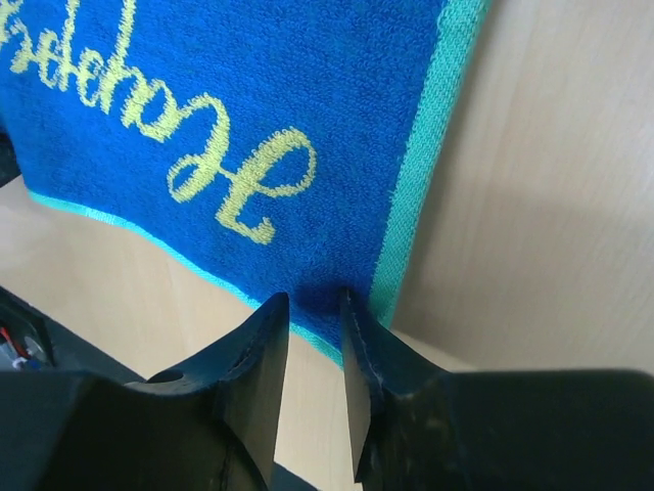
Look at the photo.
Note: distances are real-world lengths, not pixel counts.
<question>What's the distance between the spot at pixel column 435, row 26 and the spot at pixel column 72, row 353?</question>
<answer>approx. 0.376 m</answer>
<question>How far does the camera sit from the spot at pixel column 473, row 81?</question>
<answer>approx. 0.095 m</answer>
<question>camera to the spot at pixel column 49, row 71 distance pls</question>
<answer>approx. 0.163 m</answer>
<question>What is the Euclidean distance between the spot at pixel column 473, row 81 and the spot at pixel column 343, row 461?</question>
<answer>approx. 0.189 m</answer>
<question>what is distance of the spot at pixel column 72, row 353 to the camera</question>
<answer>approx. 0.341 m</answer>
